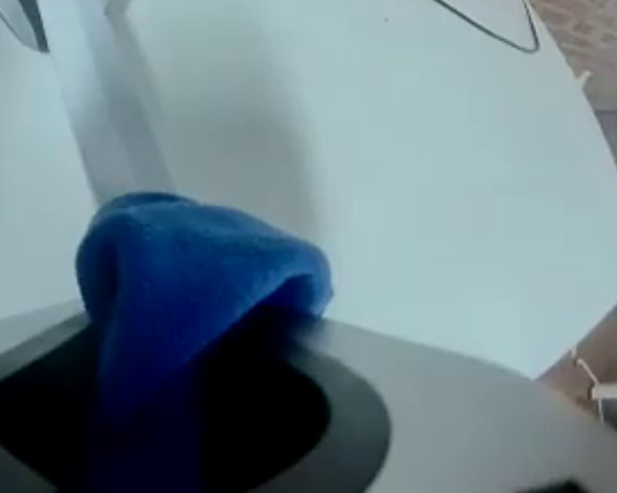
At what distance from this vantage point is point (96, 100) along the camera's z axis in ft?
0.425

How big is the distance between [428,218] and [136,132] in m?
0.201

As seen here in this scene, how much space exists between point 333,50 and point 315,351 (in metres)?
0.237

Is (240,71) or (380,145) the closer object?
(240,71)

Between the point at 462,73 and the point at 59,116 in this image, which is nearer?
the point at 59,116

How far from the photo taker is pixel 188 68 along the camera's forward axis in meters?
0.191

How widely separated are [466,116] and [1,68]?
0.372m

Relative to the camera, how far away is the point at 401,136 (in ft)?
0.849

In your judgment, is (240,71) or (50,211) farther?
(240,71)

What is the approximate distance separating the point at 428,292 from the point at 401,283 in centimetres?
2.3

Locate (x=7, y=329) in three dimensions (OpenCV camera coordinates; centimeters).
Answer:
(-13.6, 5.3, 13.0)

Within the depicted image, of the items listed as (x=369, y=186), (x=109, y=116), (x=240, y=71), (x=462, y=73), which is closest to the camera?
(x=109, y=116)

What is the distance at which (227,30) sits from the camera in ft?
0.688

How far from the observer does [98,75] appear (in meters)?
0.129

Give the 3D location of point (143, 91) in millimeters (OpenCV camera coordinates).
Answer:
(-96, -91, 175)

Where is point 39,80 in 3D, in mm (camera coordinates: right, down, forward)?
(-158, -93, 144)

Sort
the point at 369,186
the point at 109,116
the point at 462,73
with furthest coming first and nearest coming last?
the point at 462,73 → the point at 369,186 → the point at 109,116

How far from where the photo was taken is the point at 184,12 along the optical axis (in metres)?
0.196

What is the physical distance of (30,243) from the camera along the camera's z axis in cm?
13.9

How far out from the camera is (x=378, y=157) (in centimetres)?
24.5

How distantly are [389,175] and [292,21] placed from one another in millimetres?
139

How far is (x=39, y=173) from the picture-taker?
14.3 centimetres
